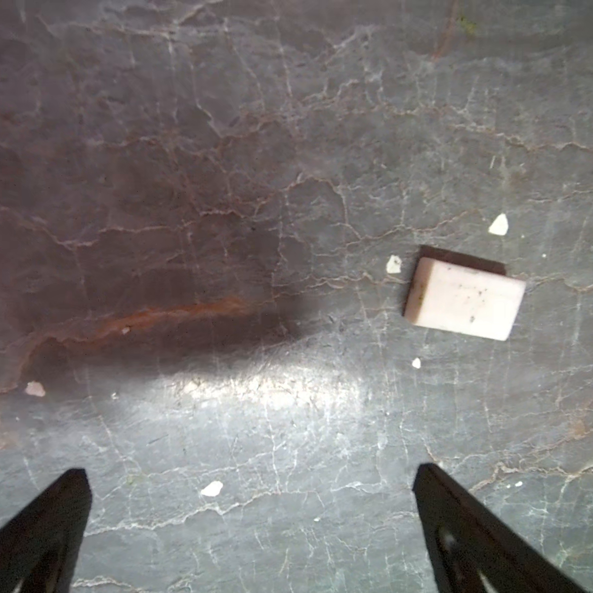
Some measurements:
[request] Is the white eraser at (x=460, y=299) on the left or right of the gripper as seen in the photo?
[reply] Right
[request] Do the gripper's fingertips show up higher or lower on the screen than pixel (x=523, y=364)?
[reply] Lower
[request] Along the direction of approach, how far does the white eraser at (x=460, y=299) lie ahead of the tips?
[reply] 0.054 m
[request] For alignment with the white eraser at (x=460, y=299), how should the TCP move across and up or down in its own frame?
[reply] 0.082 m right and 0.027 m up
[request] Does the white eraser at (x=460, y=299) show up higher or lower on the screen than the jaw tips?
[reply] Higher
